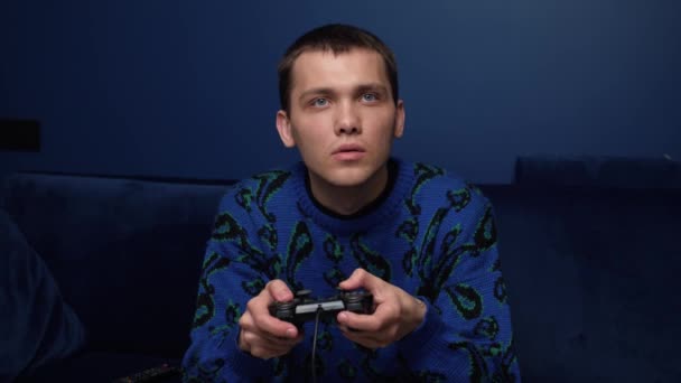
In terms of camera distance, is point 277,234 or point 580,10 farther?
point 580,10

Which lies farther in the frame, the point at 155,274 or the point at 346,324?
the point at 155,274

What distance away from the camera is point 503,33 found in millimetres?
2348

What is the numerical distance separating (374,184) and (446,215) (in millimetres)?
135

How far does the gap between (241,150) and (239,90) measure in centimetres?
24

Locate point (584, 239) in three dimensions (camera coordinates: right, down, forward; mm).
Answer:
(546, 107, 1430)

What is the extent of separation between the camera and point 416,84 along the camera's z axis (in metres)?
2.40

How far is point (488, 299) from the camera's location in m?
1.02

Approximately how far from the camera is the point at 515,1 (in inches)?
91.3

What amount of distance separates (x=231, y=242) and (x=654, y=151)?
6.25 ft

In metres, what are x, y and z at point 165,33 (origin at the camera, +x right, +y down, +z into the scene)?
(-0.70, -0.63, 2.55)

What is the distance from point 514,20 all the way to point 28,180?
171 cm

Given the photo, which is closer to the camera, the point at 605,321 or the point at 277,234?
the point at 277,234

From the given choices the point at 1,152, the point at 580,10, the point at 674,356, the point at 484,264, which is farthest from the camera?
the point at 1,152

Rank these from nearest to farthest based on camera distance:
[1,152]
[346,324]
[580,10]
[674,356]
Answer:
[346,324]
[674,356]
[580,10]
[1,152]

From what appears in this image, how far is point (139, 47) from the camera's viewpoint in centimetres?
259

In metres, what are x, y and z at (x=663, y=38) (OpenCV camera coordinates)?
(1.18, -0.56, 2.33)

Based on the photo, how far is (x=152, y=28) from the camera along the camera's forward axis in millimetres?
2561

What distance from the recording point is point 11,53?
108 inches

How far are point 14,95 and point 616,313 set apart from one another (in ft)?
8.27

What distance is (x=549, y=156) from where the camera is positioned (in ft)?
7.27

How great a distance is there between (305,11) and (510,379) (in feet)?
5.78

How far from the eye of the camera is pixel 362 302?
28.9 inches
